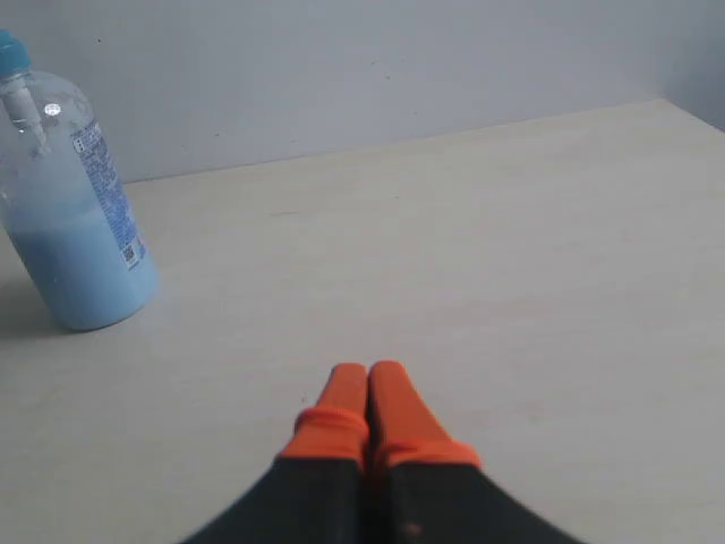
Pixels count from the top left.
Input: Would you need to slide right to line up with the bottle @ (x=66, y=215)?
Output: Nope.
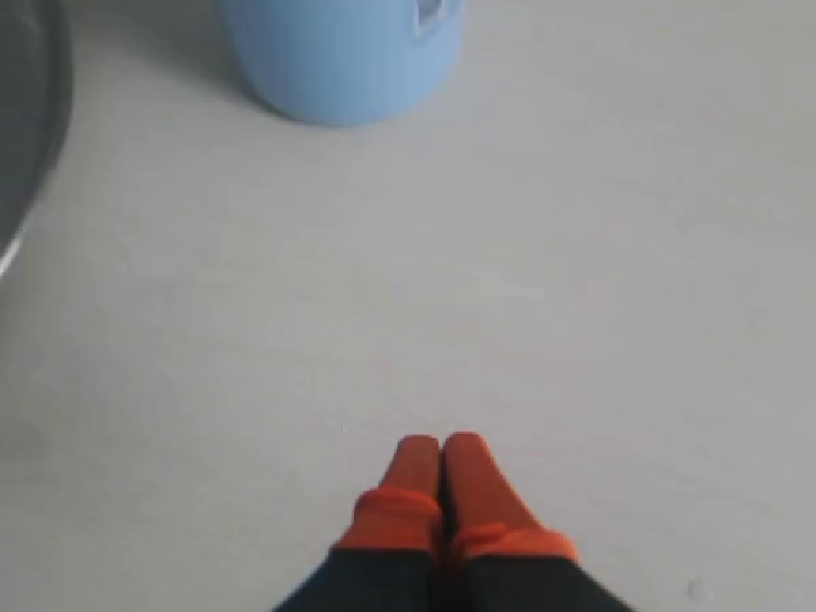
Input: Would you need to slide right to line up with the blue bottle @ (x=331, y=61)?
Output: Nope.
